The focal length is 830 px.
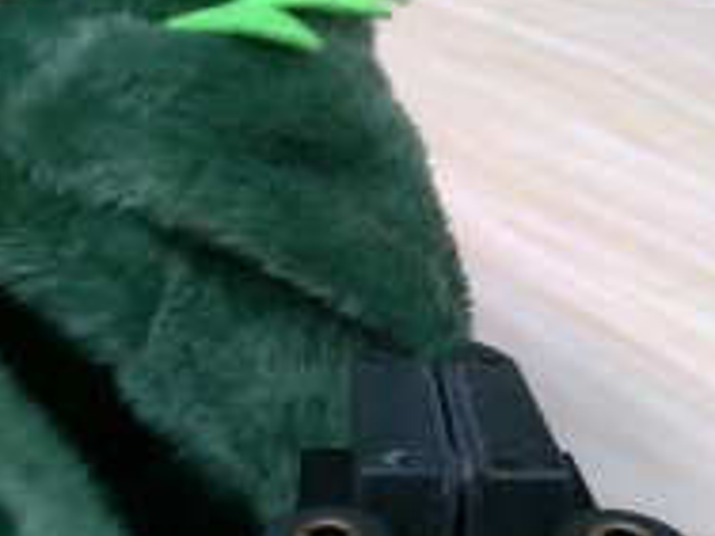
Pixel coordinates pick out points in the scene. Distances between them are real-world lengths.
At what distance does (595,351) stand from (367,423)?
177 millimetres

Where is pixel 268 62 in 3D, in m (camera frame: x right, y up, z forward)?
(-0.010, 0.023, 0.097)

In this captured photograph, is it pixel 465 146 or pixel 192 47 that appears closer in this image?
pixel 192 47

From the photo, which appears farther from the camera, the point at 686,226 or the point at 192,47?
the point at 686,226

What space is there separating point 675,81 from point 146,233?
280 millimetres

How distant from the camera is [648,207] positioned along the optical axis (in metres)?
0.282

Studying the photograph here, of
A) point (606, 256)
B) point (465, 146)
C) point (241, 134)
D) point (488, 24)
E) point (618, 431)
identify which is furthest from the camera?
point (488, 24)

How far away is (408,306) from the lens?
0.323 ft

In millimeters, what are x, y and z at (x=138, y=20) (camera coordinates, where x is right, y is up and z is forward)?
(-26, 29, 100)

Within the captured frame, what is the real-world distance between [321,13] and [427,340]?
0.137 ft

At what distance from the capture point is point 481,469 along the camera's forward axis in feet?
0.239

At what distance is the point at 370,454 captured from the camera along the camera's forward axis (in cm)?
7.5

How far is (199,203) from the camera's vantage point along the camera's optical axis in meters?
0.093

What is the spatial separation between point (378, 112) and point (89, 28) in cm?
3.5

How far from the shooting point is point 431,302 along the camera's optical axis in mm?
100

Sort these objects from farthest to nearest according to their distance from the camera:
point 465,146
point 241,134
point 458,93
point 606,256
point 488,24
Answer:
point 488,24 → point 458,93 → point 465,146 → point 606,256 → point 241,134

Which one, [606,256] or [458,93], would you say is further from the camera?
[458,93]

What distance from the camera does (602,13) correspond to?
0.363 meters

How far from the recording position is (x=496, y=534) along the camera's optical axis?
0.072 meters

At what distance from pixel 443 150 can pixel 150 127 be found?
0.224 m

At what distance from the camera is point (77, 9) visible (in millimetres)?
103

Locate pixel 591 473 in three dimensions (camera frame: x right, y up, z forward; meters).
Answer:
(0.062, -0.055, 0.216)

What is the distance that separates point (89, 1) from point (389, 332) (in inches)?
2.15
